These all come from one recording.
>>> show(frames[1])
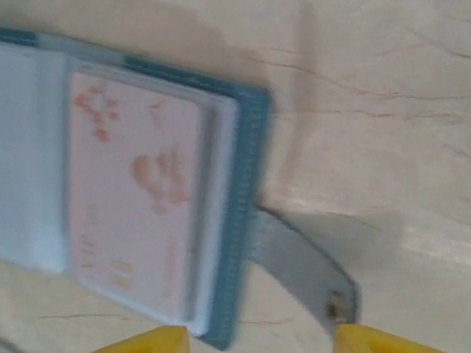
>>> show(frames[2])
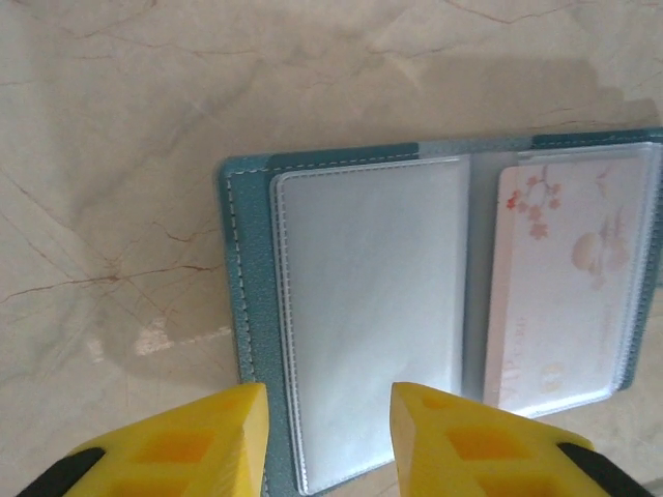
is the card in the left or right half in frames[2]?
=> right
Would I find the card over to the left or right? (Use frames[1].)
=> left
